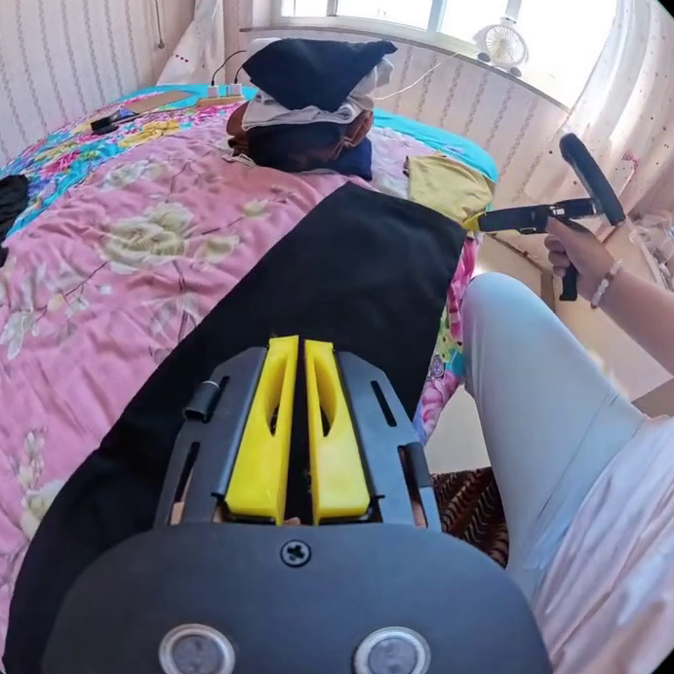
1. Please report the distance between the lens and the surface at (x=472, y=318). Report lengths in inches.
Close to 17.8 inches.
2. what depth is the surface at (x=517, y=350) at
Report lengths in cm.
Around 36.6 centimeters.
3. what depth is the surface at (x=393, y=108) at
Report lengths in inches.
Depth: 56.0 inches.
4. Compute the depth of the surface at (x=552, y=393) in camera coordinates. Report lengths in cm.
Looks like 30.1 centimeters.
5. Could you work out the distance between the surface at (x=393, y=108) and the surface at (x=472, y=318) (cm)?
Just about 175.3 centimeters.
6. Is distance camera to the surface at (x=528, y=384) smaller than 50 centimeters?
Yep
